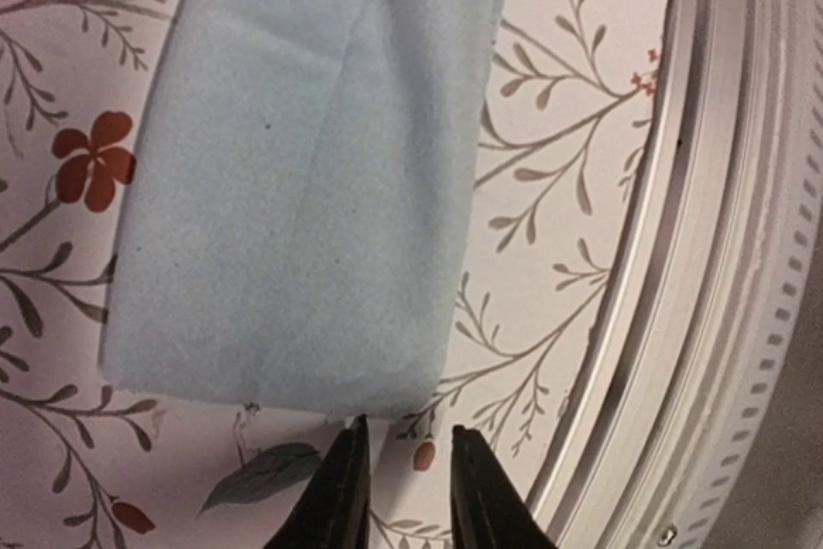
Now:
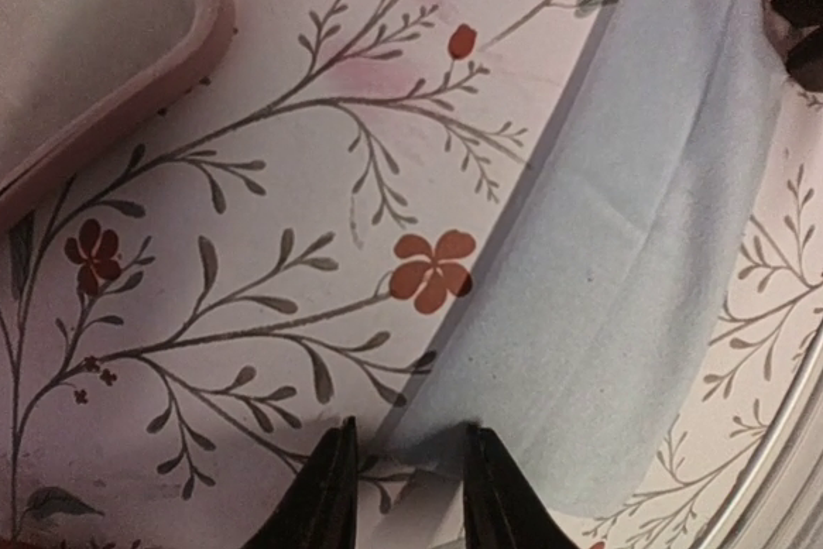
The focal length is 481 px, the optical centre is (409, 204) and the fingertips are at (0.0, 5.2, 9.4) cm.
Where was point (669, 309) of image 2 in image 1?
[399, 146]
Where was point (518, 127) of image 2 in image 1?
out of view
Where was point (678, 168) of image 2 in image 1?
out of view
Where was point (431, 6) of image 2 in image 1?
out of view
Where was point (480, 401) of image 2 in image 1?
[173, 298]
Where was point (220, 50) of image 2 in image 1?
out of view
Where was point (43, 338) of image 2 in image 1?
out of view
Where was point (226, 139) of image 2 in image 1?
out of view
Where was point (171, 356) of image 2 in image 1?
out of view
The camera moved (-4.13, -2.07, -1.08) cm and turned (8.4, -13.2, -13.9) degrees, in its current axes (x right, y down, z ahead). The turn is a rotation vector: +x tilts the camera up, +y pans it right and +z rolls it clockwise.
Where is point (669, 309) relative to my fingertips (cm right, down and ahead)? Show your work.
In image 1: (399, 146)
Lens distortion: too large to triangulate
Estimated depth ≈ 10.4 cm
Right of the camera ≈ 6.4 cm
Down from the camera ≈ 2.6 cm
Offset = (right, down, depth) − fingertips = (6.4, 2.6, 10.4) − (0.0, 5.2, 9.4) = (6.4, -2.6, 1.0) cm
Would closing now pinch that exact spot? no
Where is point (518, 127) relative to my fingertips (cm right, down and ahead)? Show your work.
In image 1: out of view, so can't triangulate
Estimated depth ≈ 9.9 cm
Right of the camera = (x − centre x) × depth ÷ focal length = (518 − 409) × 9.9 ÷ 481 = 2.2 cm
Down from the camera = (y − centre y) × depth ÷ focal length = (127 − 204) × 9.9 ÷ 481 = -1.6 cm
Offset = (right, down, depth) − fingertips = (2.2, -1.6, 9.9) − (0.0, 5.2, 9.4) = (2.2, -6.8, 0.5) cm
Would closing now pinch that exact spot? no
